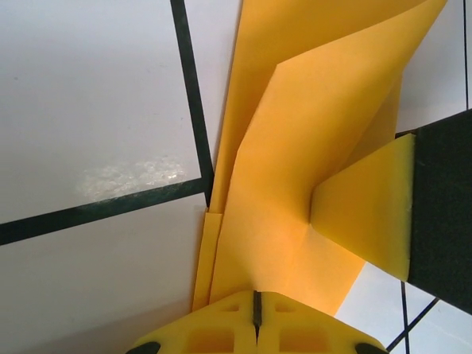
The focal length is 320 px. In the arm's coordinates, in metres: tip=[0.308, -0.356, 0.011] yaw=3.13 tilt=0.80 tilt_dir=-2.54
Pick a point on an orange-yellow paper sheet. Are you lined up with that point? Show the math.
Orange-yellow paper sheet: at (316, 71)
Spot straight below the gripper: (249, 303)
Error right in the picture ≈ 0.027 m
Error up in the picture ≈ 0.075 m
Picture right, in the arm's axes = (cos(yaw), sin(yaw)) = (cos(3.13), sin(3.13)) = (-1.000, 0.012)
Picture up, in the arm's axes = (-sin(yaw), cos(yaw)) = (-0.012, -1.000)
Move = error right × picture right + error up × picture up = 0.027 × (-1.000, 0.012) + 0.075 × (-0.012, -1.000) = (-0.028, -0.075) m
New position = tip + move = (0.308, -0.356) + (-0.028, -0.075) = (0.280, -0.431) m
Distance to move = √((-0.028)² + (-0.075)²) = 0.080 m
Lined up (within 0.02 m)? 0.080 ≥ 0.02, so no
